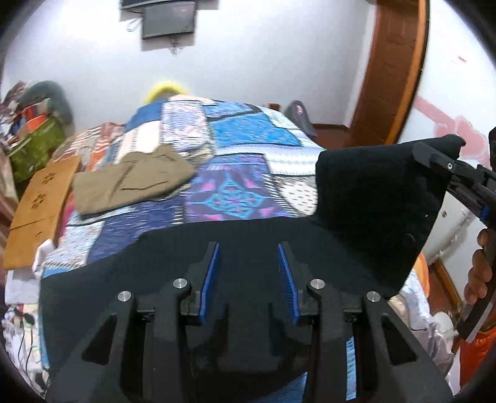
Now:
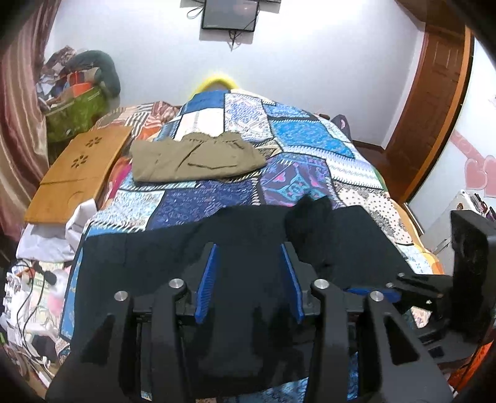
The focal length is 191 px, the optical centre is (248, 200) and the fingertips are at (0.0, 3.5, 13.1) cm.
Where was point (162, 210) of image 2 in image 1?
[99, 242]
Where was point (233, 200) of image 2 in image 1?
[162, 220]
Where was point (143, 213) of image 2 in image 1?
[84, 248]
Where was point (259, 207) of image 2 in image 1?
[177, 227]
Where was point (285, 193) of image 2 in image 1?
[212, 203]
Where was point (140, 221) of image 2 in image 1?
[81, 257]
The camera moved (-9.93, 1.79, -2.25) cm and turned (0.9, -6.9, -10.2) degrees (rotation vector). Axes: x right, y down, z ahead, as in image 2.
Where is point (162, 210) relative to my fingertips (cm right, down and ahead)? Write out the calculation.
In image 1: (99, 242)
Lens distortion: too large to triangulate
Depth ≈ 32.9 cm
Right of the camera ≈ -15.9 cm
Down from the camera ≈ 1.7 cm
From the fingertips = (right, down, depth) − fingertips = (-15.9, 1.7, 32.9) − (0.0, 3.5, 13.1) = (-15.9, -1.8, 19.8) cm
Between the fingers? no
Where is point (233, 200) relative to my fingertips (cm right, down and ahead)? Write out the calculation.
In image 1: (162, 220)
Lens distortion: too large to triangulate
Depth ≈ 38.8 cm
Right of the camera ≈ -2.9 cm
Down from the camera ≈ -0.1 cm
From the fingertips = (right, down, depth) − fingertips = (-2.9, -0.1, 38.8) − (0.0, 3.5, 13.1) = (-2.9, -3.6, 25.7) cm
Between the fingers? no
